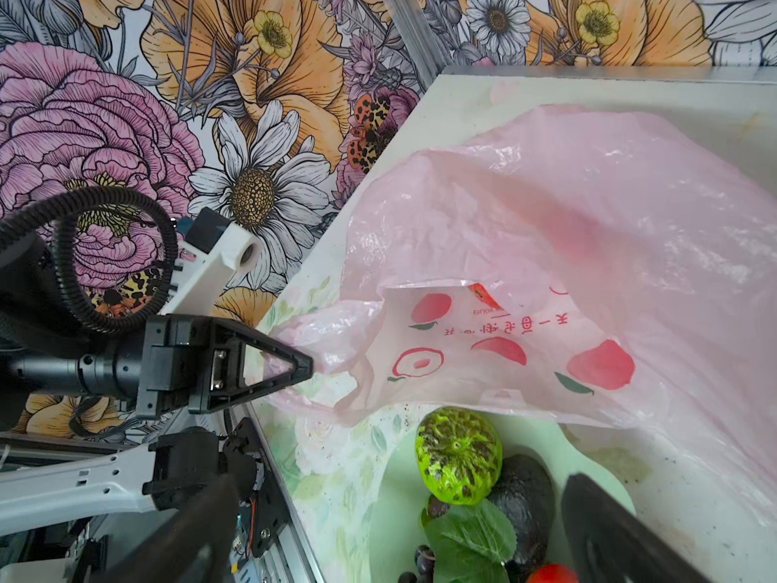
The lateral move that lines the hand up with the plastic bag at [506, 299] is 3.2 inches to the right.
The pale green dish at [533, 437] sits 9.7 inches from the gripper's fingertips.
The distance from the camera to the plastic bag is 9.6 inches.
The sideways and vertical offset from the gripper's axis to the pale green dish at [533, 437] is 4.8 inches to the right and 5.8 inches down.
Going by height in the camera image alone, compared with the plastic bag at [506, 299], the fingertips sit lower.
